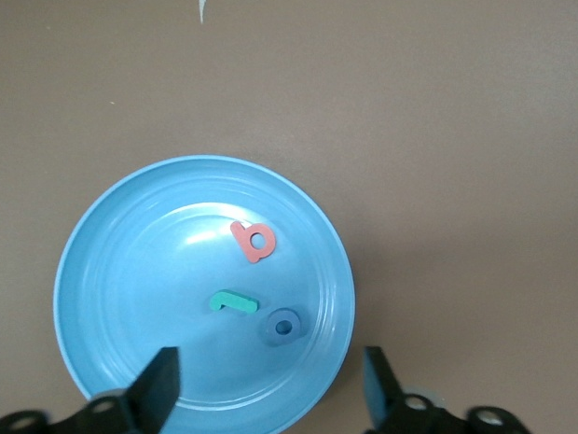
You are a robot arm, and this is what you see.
the spot at pixel [320, 394] camera depth:
23.8cm
estimated 3D distance, the spot at pixel [234, 206] to the spot at pixel [200, 53]:
11.5cm
the spot at pixel [341, 384] camera distance:
26.4cm
estimated depth of the spot at pixel [78, 206]:
26.2cm
depth of the spot at pixel [200, 53]:
26.4cm
